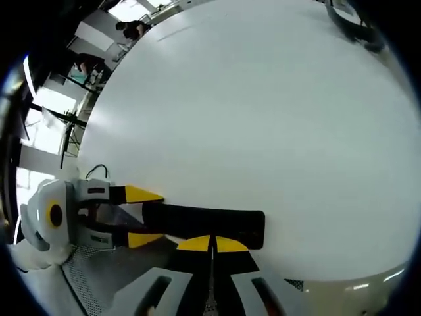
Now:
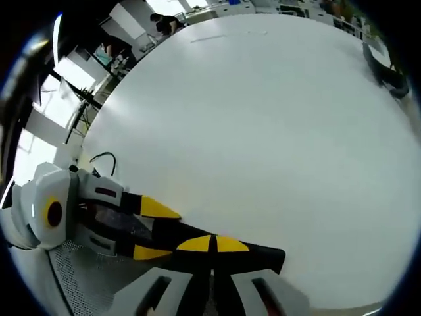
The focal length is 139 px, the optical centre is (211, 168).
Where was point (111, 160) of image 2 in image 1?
[103, 171]
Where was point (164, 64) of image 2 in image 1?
[137, 68]
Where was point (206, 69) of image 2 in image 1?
[175, 63]
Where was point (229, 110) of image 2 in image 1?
[200, 94]
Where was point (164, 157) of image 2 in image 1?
[149, 153]
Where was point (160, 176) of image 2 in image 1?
[148, 172]
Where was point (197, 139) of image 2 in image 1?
[175, 129]
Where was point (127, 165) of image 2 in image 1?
[119, 170]
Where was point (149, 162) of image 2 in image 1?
[136, 161]
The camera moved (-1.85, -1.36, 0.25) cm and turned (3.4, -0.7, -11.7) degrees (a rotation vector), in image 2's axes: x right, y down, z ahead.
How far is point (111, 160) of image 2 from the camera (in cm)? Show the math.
Same point in image 1: (103, 171)
Lens distortion: too large to triangulate
Depth by eye: about 26.5 cm
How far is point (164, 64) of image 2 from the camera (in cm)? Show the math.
Same point in image 1: (137, 68)
Lens distortion: too large to triangulate
Depth by eye: about 35.9 cm
